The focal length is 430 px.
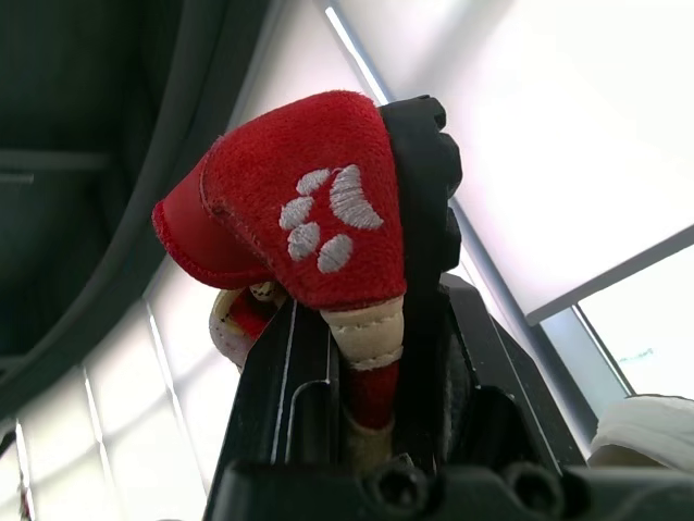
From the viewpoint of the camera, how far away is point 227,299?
3.99 inches

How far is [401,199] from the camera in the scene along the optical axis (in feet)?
0.22

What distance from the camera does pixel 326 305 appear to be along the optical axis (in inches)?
2.50

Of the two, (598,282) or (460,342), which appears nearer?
(460,342)

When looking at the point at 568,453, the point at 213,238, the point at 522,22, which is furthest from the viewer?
the point at 522,22

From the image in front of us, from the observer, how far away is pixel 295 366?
2.50 inches

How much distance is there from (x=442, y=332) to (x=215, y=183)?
46mm

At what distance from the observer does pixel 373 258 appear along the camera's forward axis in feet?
0.20

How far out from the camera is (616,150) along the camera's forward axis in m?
0.87

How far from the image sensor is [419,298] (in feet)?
0.23

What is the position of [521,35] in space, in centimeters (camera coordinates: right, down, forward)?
(38.0, -49.0, 91.7)

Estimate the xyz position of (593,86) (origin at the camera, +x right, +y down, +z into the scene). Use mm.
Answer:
(508, -359, 868)

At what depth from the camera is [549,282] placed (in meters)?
0.98

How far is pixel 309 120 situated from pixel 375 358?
0.130 feet

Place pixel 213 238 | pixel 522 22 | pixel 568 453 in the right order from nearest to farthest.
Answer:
pixel 568 453 < pixel 213 238 < pixel 522 22

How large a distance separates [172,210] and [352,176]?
4.1 cm

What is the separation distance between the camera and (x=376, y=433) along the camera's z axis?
7.5 centimetres

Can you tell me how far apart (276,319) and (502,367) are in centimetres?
3.7

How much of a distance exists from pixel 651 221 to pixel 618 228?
5.9 cm

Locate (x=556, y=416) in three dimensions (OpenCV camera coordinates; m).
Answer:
(0.031, 0.023, 0.062)

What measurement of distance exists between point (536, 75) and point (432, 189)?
101.9 cm

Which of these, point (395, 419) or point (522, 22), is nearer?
point (395, 419)

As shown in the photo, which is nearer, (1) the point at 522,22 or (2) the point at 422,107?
(2) the point at 422,107
